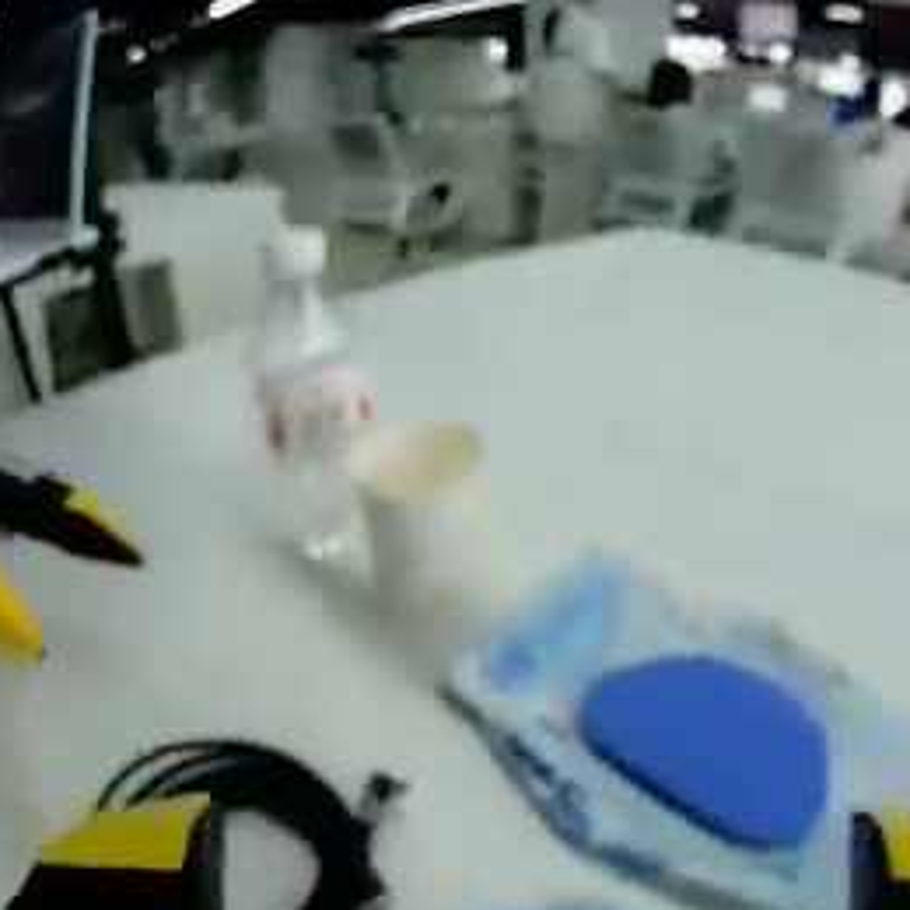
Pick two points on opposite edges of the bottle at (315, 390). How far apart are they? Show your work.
Real size ≈ 5.3 cm
Endpoints: (260, 405), (362, 378)
Size in pixels = √((362 - 260)² + (405 - 378)²) = 106 px
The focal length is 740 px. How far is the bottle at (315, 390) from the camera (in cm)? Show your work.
Depth = focal length · real size / size in pixels = 740 · 5.3 / 106 = 37.0 cm
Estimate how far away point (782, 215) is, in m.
2.511
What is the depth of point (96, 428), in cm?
57.8
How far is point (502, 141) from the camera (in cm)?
396.3
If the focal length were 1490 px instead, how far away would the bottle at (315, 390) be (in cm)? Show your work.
Depth = focal length · real size / size in pixels = 1490 · 5.3 / 106 = 74.5 cm
